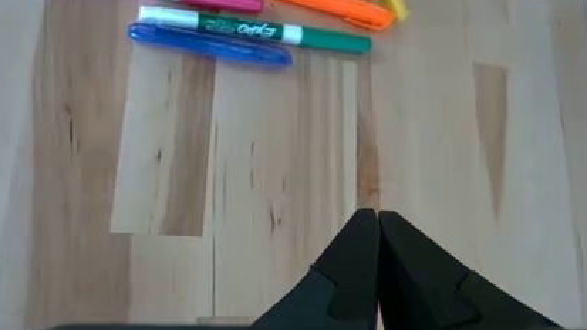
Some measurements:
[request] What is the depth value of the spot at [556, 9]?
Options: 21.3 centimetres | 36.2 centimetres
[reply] 36.2 centimetres
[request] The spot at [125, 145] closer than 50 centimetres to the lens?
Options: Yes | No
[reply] Yes
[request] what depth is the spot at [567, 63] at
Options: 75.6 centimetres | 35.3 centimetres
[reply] 35.3 centimetres
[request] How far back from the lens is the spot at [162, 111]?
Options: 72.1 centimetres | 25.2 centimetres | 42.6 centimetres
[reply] 25.2 centimetres
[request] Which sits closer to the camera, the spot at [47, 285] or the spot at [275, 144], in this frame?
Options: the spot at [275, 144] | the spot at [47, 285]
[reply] the spot at [47, 285]
